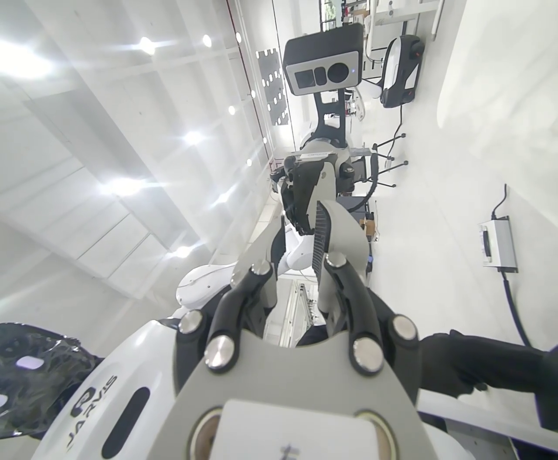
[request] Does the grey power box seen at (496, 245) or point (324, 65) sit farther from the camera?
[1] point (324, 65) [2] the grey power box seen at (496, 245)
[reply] [2]
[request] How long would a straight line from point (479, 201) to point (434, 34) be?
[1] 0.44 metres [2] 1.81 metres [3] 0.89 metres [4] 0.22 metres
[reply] [2]
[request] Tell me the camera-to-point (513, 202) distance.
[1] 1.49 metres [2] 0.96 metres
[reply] [2]
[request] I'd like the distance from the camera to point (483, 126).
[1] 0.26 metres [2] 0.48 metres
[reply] [1]
